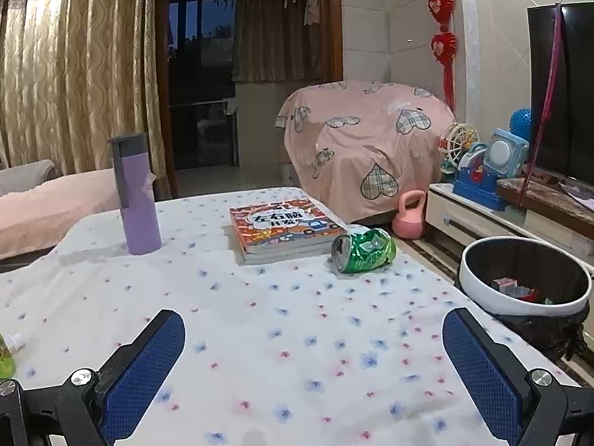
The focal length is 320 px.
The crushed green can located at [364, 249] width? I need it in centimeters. I'd say 9.2 cm.
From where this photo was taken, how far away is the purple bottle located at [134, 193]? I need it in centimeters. The depth is 43.1 cm.
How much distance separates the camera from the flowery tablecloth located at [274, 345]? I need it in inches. Estimated at 11.5 in.
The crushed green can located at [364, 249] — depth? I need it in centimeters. Depth: 44.1 cm.
